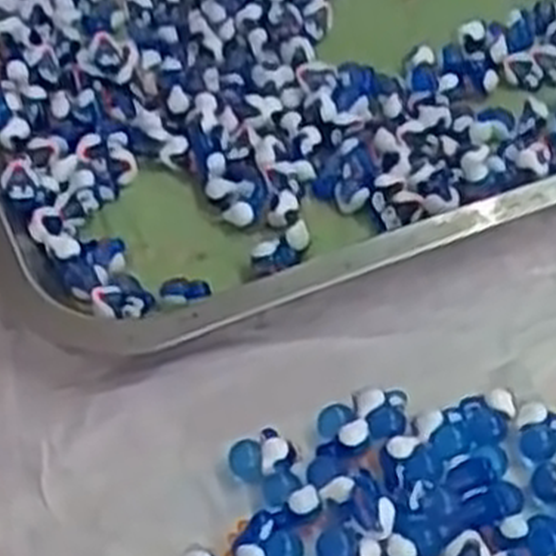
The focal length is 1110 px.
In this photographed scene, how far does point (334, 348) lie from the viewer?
0.367 m

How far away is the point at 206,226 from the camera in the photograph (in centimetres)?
41.0

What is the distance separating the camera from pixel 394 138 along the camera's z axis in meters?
0.425

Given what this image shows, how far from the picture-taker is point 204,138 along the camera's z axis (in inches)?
16.81

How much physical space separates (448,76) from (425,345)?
5.14 inches

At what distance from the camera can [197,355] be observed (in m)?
0.368

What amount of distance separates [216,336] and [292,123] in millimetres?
105

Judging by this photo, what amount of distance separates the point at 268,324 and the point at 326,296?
0.022 meters

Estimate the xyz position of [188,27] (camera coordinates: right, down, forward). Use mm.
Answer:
(-36, -103, 484)

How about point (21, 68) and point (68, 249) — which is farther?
point (21, 68)

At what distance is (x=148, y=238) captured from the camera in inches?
15.97

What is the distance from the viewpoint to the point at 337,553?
0.307m

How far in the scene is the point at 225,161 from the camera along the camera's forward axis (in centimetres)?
42.1

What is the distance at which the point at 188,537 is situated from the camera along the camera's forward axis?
32.6 cm

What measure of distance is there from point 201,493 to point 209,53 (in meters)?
0.211

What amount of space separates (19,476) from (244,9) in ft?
0.752

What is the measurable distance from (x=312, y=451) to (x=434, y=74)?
180 millimetres

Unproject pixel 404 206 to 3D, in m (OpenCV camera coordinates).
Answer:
(0.046, -0.026, 0.403)

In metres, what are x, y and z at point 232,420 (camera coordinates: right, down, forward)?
(-0.014, 0.046, 0.355)
